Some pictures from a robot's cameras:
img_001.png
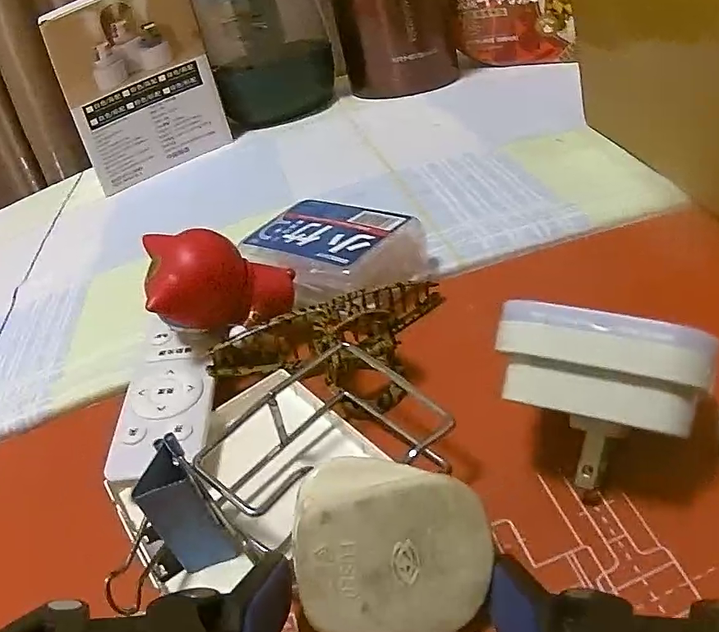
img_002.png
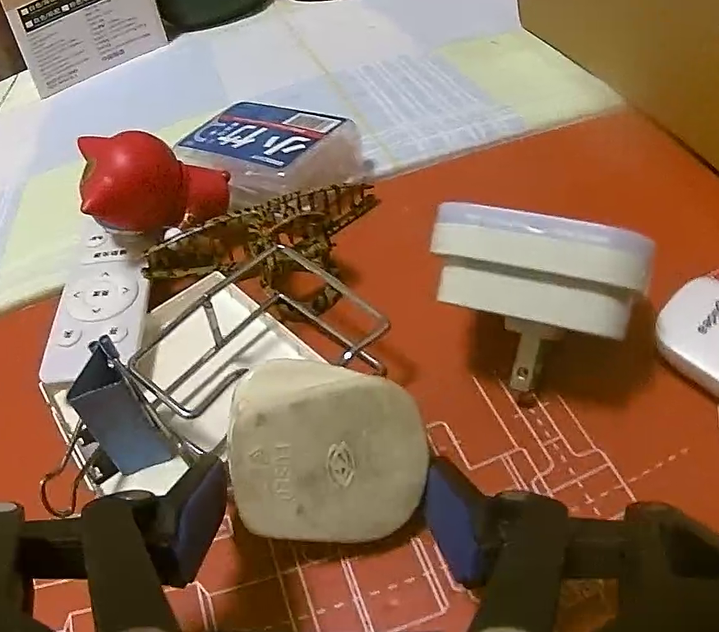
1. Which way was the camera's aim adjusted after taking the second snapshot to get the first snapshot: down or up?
Up.
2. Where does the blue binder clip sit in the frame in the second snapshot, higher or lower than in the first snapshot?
Higher.
